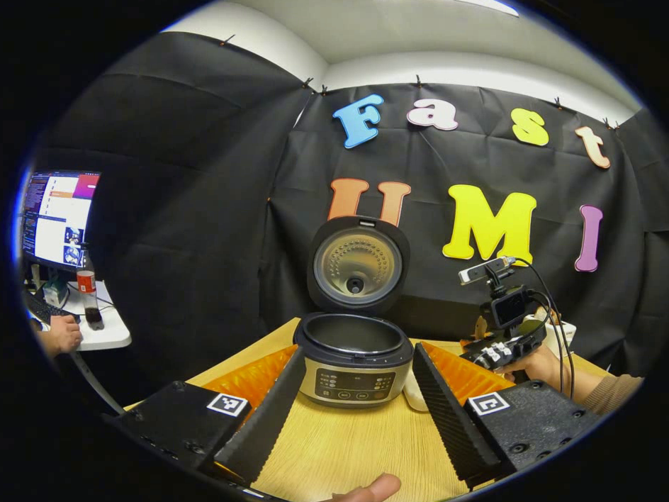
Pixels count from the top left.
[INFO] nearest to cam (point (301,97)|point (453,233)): point (453,233)
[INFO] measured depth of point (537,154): 514 mm
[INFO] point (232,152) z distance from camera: 788 mm
